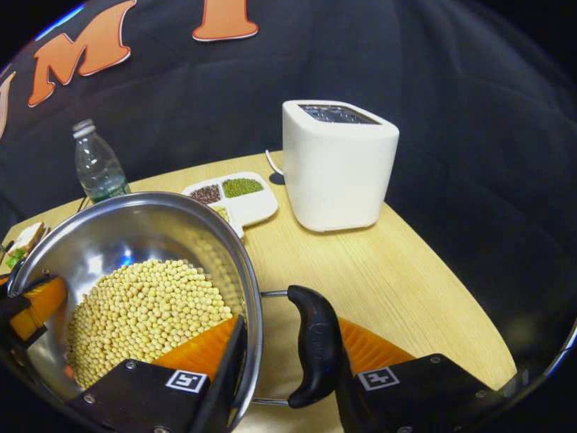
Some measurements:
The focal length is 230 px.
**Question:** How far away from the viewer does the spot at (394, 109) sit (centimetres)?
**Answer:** 47.1 centimetres, roughly.

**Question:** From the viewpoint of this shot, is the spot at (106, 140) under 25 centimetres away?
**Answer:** nope

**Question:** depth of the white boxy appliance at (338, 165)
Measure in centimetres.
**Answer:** It's about 22.3 centimetres away.

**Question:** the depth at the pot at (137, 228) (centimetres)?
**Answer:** I'd estimate 17.2 centimetres.

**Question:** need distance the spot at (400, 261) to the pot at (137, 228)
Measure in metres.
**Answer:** It comes to 0.297 metres.

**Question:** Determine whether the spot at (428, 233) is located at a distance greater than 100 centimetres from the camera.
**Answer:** nope

